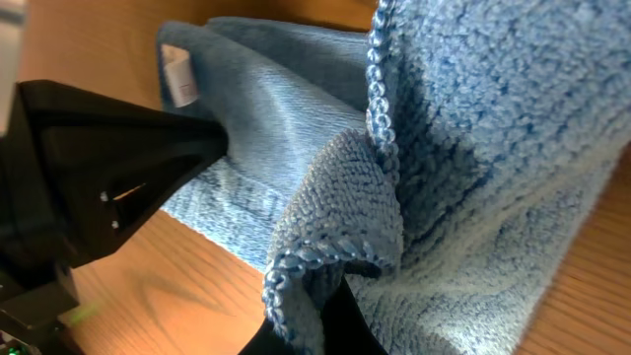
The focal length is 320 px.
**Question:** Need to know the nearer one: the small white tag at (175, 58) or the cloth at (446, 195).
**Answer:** cloth

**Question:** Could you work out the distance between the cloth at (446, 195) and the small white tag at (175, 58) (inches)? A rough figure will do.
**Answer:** 5

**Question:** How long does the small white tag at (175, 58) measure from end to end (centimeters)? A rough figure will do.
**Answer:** 3

